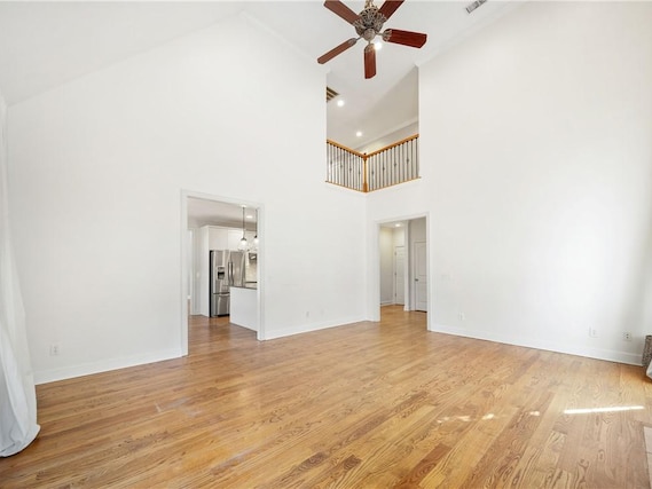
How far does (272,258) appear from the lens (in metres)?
5.00

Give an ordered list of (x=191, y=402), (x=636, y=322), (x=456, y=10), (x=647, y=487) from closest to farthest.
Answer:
1. (x=647, y=487)
2. (x=191, y=402)
3. (x=636, y=322)
4. (x=456, y=10)

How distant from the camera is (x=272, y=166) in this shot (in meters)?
5.12

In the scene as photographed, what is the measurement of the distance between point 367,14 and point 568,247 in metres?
4.11

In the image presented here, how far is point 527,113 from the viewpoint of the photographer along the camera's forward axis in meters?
4.72

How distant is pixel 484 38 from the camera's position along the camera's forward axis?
5273 millimetres

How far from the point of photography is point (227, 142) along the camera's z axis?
4.54 meters

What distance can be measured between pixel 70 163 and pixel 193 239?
17.8ft

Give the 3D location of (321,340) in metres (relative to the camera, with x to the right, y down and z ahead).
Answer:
(-0.10, 1.62, 4.85)

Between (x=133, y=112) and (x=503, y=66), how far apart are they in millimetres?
5810

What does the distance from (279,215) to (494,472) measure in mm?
4301

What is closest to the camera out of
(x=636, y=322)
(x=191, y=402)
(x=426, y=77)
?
(x=191, y=402)

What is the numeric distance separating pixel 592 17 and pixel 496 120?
1.58m

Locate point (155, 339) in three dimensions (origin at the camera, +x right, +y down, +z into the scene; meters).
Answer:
(-2.29, 1.27, 3.70)

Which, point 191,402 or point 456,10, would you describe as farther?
point 456,10

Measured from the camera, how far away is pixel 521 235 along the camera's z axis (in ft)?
15.4

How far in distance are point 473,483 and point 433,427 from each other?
57 cm

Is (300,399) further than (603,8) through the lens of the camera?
No

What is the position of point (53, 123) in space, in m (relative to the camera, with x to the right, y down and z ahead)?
(-3.10, -1.38, 3.09)

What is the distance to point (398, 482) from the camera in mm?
1658

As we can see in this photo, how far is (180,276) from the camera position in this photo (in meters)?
3.96

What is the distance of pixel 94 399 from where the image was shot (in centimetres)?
260

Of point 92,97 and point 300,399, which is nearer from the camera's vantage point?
point 300,399
